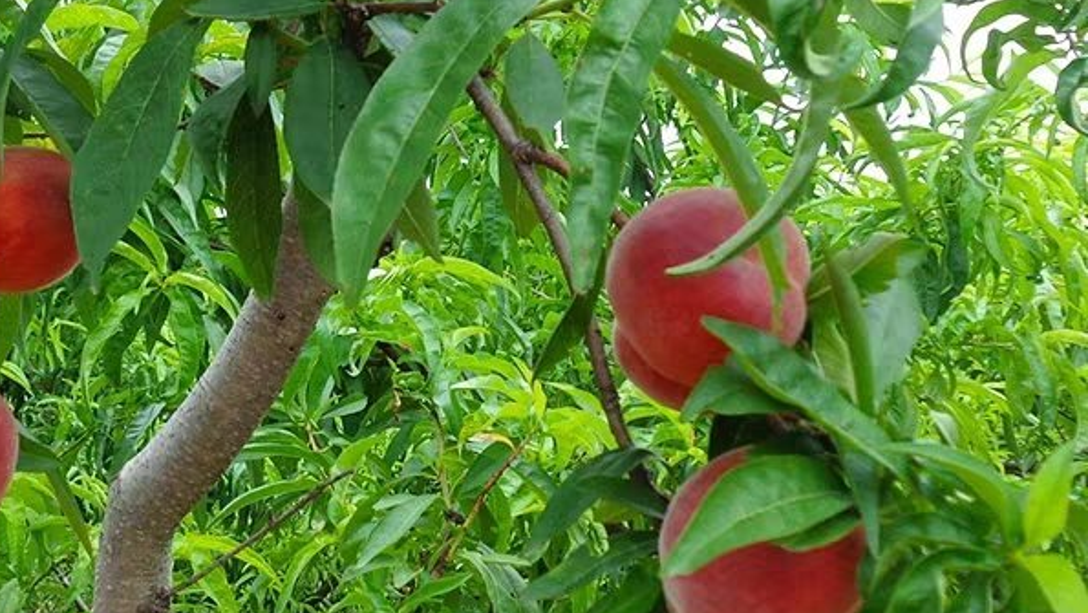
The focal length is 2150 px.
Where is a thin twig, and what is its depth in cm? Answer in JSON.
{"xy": [560, 251], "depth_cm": 90.9}
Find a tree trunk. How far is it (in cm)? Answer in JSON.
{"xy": [145, 610], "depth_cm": 132.0}
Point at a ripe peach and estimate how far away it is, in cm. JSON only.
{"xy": [759, 582], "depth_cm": 78.2}
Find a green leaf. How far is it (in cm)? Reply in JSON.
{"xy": [613, 101], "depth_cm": 73.0}
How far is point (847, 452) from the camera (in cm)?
77.2
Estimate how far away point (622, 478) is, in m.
0.875
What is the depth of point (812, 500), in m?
0.763
